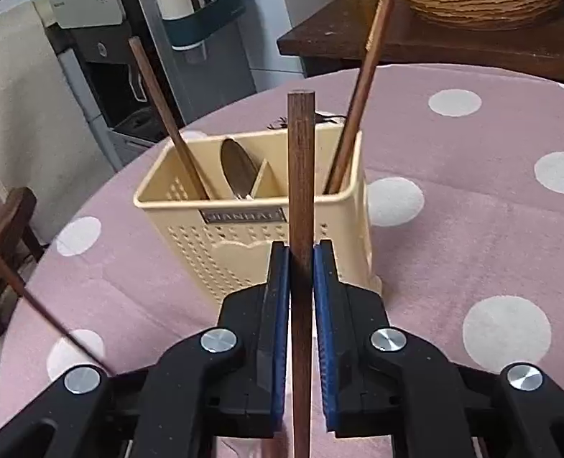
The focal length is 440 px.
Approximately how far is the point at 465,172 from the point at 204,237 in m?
0.289

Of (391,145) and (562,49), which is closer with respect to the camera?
(391,145)

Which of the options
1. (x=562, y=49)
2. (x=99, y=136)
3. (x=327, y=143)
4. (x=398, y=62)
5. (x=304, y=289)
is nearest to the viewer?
(x=304, y=289)

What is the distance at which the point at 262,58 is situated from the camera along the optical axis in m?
1.003

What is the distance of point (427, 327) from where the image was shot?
1.058ft

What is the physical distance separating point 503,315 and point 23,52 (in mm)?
1089

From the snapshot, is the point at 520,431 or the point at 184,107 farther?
the point at 184,107

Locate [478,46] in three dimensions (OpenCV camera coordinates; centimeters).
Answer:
(31.7, -28.3, 61.4)

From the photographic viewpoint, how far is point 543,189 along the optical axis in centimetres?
38.1

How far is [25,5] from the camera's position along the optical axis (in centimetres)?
84.1

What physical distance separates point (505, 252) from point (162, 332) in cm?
31.1

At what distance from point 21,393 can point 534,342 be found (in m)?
0.455

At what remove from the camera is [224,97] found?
1.015 m

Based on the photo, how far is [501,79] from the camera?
531 millimetres

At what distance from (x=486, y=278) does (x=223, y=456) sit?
24.7 centimetres

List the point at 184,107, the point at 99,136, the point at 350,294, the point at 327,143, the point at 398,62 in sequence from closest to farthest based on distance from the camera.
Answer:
the point at 350,294, the point at 327,143, the point at 398,62, the point at 184,107, the point at 99,136

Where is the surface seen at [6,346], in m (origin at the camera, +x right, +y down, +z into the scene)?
(-0.306, 0.147, 0.416)

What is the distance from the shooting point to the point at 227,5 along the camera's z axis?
80.4 cm

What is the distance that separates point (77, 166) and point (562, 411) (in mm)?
1211

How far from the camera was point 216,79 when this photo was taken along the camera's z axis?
0.971 m

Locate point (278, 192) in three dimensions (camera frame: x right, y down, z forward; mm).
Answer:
(-3, -26, 316)

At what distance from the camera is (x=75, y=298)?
44.7 cm

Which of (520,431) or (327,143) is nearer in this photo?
(520,431)
